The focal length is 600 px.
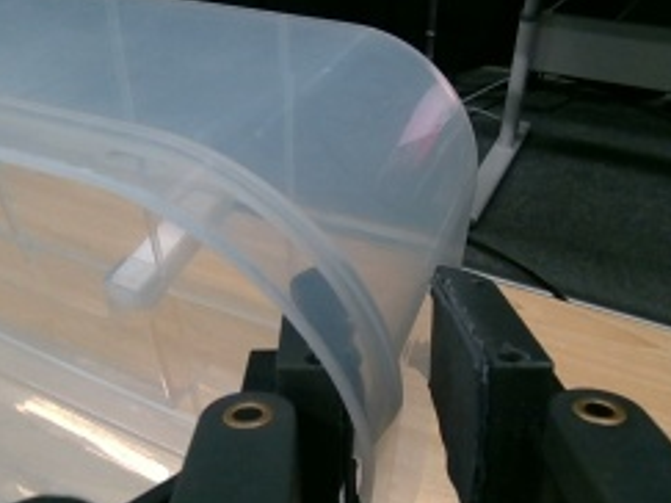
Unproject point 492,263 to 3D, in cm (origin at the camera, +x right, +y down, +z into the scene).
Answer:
(36.8, 3.0, 140.7)

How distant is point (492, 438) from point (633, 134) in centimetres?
195.2

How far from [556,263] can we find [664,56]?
57.1cm

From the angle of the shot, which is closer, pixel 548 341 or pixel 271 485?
pixel 271 485

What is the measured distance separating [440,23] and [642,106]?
2.264 ft

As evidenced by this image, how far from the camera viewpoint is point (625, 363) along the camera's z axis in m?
0.40

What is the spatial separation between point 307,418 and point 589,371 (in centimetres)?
36.4

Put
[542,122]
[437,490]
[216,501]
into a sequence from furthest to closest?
[542,122] > [437,490] > [216,501]

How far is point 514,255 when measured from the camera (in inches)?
56.09

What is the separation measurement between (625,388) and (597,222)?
122.3cm

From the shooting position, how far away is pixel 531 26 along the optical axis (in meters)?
1.49

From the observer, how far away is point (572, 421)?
6.8 centimetres

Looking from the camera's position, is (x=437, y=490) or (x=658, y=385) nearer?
(x=437, y=490)

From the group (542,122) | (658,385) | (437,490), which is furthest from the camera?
(542,122)

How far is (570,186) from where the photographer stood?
1.61 m

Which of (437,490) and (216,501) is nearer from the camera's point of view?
(216,501)

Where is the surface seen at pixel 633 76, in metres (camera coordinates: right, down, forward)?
(0.744, -0.437, 1.507)

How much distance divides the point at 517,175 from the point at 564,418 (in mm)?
1671

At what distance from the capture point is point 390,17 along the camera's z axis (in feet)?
6.62

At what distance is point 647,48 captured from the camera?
1454 mm

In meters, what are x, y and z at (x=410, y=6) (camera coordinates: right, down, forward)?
(0.241, -0.790, 1.970)

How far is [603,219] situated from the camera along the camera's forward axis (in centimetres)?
150.7

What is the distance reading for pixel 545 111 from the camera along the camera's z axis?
6.227 feet
